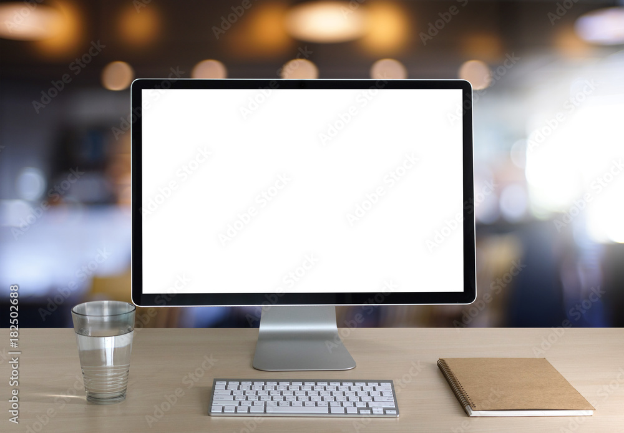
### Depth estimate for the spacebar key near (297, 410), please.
96.2 centimeters, roughly.

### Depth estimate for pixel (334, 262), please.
115.3 centimeters, roughly.

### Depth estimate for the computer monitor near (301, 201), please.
115.0 centimeters, roughly.

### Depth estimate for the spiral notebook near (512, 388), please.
103.4 centimeters, roughly.

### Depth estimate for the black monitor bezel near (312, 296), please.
115.5 centimeters, roughly.

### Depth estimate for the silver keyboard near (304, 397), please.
98.8 centimeters, roughly.

